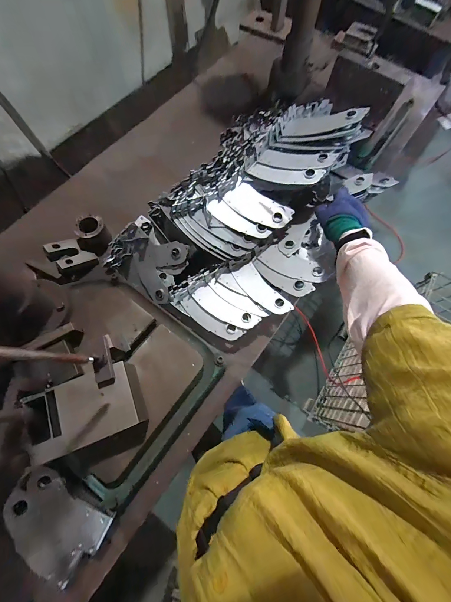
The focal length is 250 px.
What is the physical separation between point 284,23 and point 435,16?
659 millimetres

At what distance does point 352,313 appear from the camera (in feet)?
1.288

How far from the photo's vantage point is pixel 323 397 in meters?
1.154

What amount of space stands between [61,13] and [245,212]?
1024 millimetres

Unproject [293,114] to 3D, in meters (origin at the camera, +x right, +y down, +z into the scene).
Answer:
(0.170, -0.467, 0.639)

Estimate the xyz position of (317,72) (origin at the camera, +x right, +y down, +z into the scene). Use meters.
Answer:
(0.329, -0.820, 0.912)

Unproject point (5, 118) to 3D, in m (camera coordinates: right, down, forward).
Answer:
(-0.824, -0.684, 0.954)

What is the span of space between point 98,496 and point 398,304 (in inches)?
23.62

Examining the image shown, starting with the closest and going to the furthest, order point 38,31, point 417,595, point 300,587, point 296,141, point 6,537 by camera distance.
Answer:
point 417,595 < point 300,587 < point 6,537 < point 296,141 < point 38,31

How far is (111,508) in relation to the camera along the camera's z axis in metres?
0.484

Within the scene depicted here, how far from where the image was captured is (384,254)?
17.04 inches

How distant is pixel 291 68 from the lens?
0.828 meters

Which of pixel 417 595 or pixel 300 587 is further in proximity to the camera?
pixel 300 587

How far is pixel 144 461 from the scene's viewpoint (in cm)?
52.0

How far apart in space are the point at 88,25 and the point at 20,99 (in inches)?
16.39

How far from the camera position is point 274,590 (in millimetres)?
182

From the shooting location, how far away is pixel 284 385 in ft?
4.384

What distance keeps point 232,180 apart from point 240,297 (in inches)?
11.21

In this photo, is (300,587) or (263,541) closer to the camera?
(300,587)

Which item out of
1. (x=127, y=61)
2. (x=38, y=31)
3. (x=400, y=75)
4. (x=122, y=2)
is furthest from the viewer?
(x=127, y=61)

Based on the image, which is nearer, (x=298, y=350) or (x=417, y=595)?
(x=417, y=595)

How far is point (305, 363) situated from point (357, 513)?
1.220 meters

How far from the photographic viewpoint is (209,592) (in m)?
0.206
